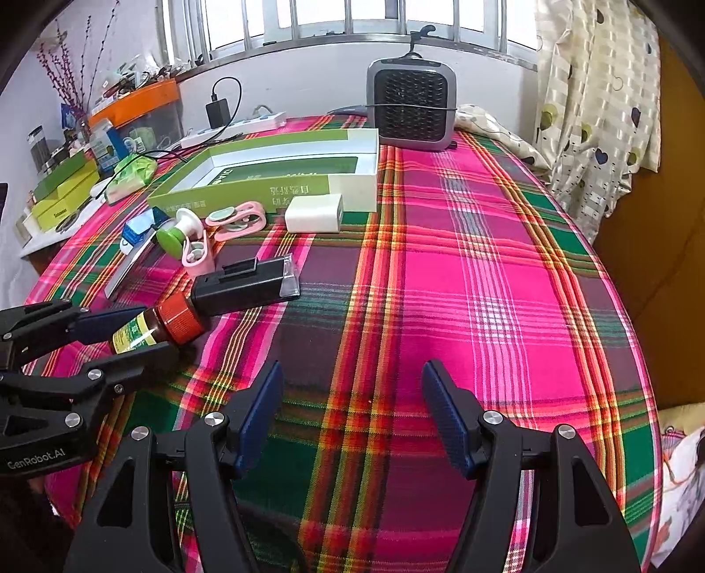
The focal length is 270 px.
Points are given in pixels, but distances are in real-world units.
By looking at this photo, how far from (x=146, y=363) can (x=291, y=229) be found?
13.8cm

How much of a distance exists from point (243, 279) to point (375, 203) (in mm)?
124

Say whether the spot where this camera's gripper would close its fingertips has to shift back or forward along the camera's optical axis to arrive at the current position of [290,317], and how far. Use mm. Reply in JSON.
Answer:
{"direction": "forward", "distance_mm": 22}

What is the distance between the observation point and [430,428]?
0.106 meters

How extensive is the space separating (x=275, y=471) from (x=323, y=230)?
0.160 metres

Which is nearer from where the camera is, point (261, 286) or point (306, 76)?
point (261, 286)

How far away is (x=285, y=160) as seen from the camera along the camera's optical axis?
310 mm

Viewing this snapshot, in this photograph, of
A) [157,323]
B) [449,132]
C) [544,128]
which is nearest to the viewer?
[157,323]

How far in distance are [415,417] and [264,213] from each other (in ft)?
0.595

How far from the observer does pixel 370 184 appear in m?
0.198

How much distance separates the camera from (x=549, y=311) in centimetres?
14.1

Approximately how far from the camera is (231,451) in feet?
0.211

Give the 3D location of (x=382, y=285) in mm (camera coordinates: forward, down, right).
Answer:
(164, -6, 19)

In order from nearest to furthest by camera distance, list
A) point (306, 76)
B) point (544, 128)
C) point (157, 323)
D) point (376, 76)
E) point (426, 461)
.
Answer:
point (426, 461), point (157, 323), point (376, 76), point (544, 128), point (306, 76)

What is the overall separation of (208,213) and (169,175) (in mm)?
260

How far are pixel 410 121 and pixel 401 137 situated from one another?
0.025 m

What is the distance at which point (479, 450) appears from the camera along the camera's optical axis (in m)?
0.064

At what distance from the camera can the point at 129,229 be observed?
176 mm

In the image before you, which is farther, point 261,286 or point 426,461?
point 261,286

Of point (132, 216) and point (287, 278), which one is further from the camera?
point (132, 216)

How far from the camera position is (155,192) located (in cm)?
22.5

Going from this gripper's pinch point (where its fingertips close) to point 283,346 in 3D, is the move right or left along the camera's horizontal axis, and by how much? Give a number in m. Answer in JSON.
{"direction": "left", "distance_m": 0.037}

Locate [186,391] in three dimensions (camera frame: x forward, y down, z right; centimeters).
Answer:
(12.0, 5.1, -8.8)

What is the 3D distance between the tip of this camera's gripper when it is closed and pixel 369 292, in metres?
0.051

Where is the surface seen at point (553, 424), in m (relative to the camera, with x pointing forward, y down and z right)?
(0.096, 0.064, 0.101)

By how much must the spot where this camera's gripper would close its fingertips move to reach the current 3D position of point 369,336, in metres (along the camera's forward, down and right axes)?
(0.011, -0.015, 0.008)

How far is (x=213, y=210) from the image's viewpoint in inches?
8.87
